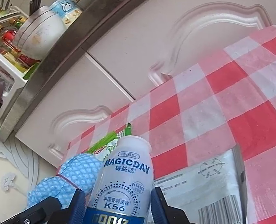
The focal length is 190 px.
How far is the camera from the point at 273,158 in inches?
4.99

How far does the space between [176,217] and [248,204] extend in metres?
0.078

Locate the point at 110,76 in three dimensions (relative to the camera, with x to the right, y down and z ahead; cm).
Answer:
(-5.7, -7.6, 39.7)

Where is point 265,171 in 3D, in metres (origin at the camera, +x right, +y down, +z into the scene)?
(0.107, 0.043, 0.125)

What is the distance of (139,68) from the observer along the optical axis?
0.378m

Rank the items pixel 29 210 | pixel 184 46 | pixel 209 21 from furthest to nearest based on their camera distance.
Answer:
pixel 184 46 → pixel 209 21 → pixel 29 210

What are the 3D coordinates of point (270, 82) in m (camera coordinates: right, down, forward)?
(0.156, -0.043, 0.182)

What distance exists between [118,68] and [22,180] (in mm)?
530

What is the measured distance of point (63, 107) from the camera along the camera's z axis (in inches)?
17.78

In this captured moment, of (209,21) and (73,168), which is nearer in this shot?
(73,168)

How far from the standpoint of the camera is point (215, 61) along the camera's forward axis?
29.7 centimetres

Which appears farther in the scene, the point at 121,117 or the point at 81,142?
the point at 81,142

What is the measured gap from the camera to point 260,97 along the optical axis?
0.590 ft

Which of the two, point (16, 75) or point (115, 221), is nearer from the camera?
point (115, 221)

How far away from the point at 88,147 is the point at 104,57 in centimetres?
19.8

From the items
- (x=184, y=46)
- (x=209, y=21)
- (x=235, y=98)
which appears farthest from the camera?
(x=184, y=46)

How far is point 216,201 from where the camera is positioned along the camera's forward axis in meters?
0.123

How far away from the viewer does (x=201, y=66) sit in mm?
317

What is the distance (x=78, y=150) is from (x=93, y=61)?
0.711 ft

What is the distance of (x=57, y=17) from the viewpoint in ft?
1.253

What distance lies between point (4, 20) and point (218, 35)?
72.2cm

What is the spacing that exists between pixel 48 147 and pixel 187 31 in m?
0.508

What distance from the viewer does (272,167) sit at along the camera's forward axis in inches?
4.83
